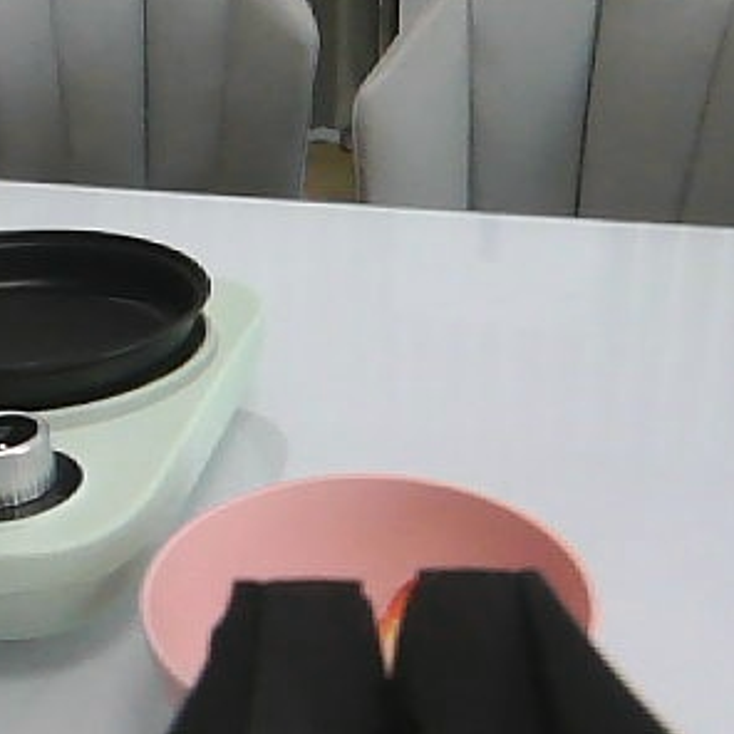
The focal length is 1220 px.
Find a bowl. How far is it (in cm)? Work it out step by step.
Location: (375, 529)
Endpoints: (141, 599), (558, 537)
Apparent size = √((558 − 141)² + (599 − 537)²) = 422 px
Physical size ≈ 13.4 cm
Depth = focal length × physical size ÷ apparent size = 1220 × 13.4 ÷ 422 = 38.7 cm
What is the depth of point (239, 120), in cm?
177.3
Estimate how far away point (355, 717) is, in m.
0.091
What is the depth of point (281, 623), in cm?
10.4
